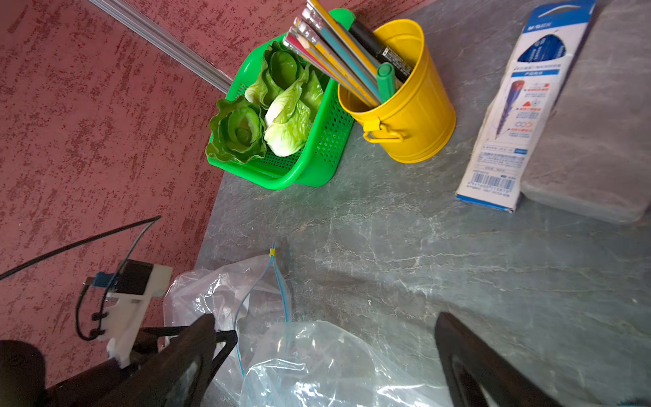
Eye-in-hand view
Prompt: What offset, measured in the gripper's frame, separates the fingertips from the blue-and-white box located at (518, 106) (millimetres)?
Response: Right 189 mm, up 64 mm, forward 173 mm.

Prompt: How far must the end effector move forward until its tips are level with the green basket located at (316, 165) (millimetres)?
Response: Around 255 mm.

Prompt: How far should you strafe to line up with the green basket located at (316, 165) (millimetres)?
Response: Left 10 mm.

